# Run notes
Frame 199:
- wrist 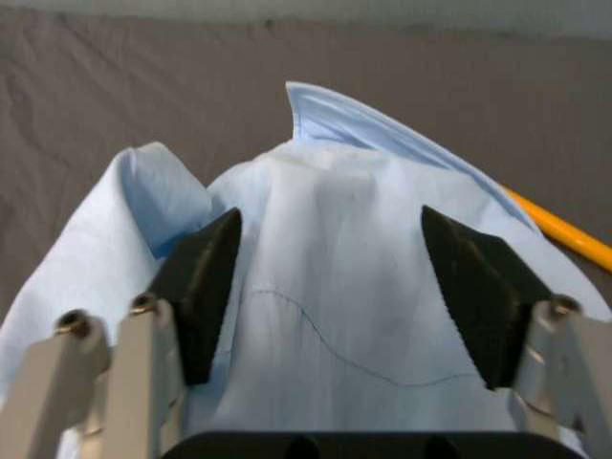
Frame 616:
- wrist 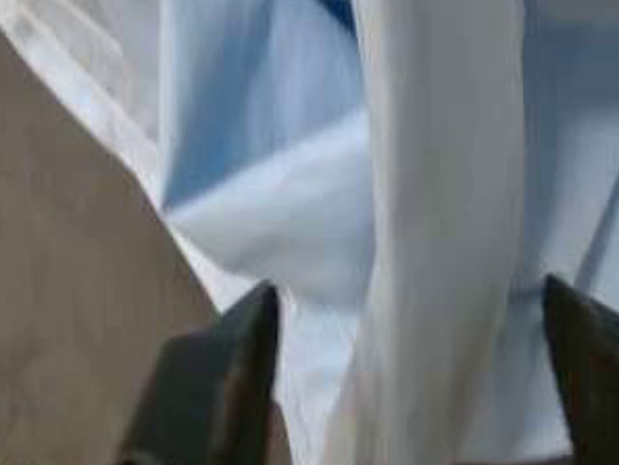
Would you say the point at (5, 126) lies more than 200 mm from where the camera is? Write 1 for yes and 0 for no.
1

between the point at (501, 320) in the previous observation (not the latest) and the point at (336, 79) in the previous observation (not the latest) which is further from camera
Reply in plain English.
Farther: the point at (336, 79) in the previous observation (not the latest)

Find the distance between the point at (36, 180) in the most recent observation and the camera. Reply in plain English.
Depth: 284 mm.

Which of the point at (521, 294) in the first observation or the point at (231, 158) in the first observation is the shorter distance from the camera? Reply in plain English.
The point at (521, 294) in the first observation sits closer.

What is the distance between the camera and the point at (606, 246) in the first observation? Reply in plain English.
Close to 222 mm.

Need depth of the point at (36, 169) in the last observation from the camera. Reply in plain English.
That's 285 mm.

